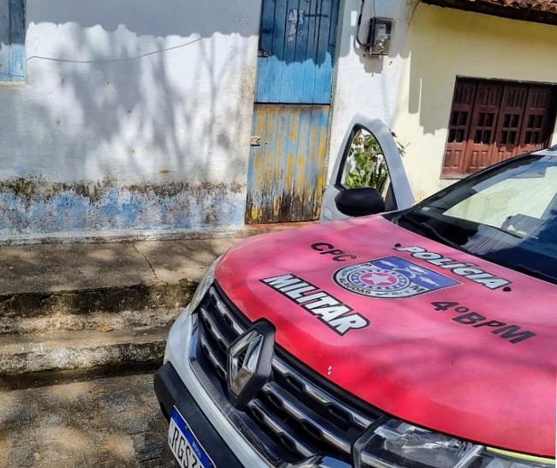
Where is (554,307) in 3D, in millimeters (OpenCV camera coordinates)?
(933, 248, 2193)

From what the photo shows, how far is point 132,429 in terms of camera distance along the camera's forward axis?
3555mm

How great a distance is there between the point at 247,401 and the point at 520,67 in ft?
21.3

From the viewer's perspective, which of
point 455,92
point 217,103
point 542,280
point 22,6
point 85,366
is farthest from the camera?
point 455,92

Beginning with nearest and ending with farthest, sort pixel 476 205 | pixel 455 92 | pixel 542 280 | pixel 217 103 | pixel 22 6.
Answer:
pixel 542 280
pixel 476 205
pixel 22 6
pixel 217 103
pixel 455 92

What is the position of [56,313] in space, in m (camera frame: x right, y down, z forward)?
(-1.51, 0.54, 4.41)

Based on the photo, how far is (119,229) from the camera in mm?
5746

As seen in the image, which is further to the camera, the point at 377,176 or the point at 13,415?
the point at 377,176

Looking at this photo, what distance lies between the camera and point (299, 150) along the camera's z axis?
644cm

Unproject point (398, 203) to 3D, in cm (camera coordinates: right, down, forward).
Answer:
(65, -17, 353)

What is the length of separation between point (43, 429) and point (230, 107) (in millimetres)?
3369

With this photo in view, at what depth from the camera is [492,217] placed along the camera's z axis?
3039mm

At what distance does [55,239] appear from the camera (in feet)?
18.0

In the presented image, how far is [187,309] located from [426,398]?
1.43 m

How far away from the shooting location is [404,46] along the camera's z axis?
6.59m

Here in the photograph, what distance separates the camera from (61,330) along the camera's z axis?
14.4 ft

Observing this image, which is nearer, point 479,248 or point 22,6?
point 479,248

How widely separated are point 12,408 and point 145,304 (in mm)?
1264

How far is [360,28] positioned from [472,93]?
181cm

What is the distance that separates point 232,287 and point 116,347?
200cm

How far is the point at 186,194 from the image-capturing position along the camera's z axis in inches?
234

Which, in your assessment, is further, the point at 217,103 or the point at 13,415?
the point at 217,103

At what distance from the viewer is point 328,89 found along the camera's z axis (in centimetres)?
639
